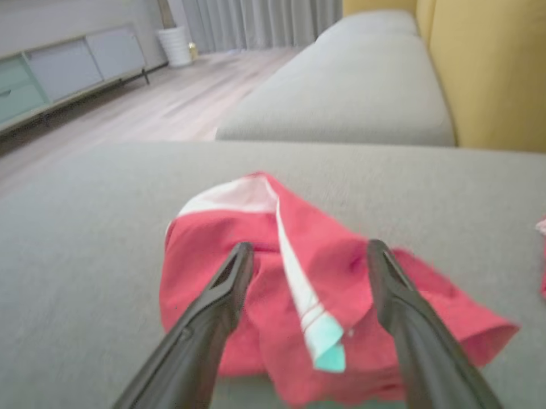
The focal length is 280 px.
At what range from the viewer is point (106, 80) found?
247.4 centimetres

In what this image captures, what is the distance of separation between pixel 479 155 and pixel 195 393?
1.449ft

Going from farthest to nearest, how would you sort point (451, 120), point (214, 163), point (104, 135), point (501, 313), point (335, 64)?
point (104, 135)
point (335, 64)
point (451, 120)
point (214, 163)
point (501, 313)

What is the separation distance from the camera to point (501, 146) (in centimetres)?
46.7

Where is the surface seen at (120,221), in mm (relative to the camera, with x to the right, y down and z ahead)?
(-186, 22, 363)

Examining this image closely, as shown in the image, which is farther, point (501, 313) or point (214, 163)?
point (214, 163)

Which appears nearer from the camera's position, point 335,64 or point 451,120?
point 451,120

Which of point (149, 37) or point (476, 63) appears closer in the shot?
point (476, 63)

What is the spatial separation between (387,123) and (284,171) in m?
0.32

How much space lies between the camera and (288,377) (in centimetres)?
14.8

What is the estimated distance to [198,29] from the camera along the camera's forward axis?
3.92 metres

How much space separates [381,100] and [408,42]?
725 millimetres

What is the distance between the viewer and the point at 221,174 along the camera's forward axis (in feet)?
1.36

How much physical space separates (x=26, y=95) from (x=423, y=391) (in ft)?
8.59

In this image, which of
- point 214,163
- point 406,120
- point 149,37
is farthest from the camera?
point 149,37

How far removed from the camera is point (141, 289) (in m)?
0.27

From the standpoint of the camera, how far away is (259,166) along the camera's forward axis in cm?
41.8

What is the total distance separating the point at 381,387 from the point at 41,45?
8.886 feet

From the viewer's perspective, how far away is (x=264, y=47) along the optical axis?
375.3 centimetres

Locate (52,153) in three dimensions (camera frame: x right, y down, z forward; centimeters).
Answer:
(-128.7, -29.4, 177.5)

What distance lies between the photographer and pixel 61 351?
24.4cm

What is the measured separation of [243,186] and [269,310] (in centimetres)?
11.0

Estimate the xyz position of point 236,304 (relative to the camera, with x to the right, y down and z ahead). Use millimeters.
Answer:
(-12, 32, 89)
